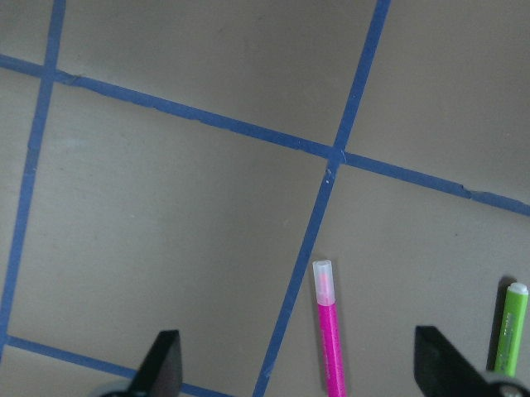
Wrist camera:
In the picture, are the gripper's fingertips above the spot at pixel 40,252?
No.

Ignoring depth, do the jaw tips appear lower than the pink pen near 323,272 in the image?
Yes.

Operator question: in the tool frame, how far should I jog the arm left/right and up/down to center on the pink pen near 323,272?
It's 3.4 centimeters right and 2.0 centimeters down.

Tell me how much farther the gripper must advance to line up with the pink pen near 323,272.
The pink pen near 323,272: 15.4 centimeters.

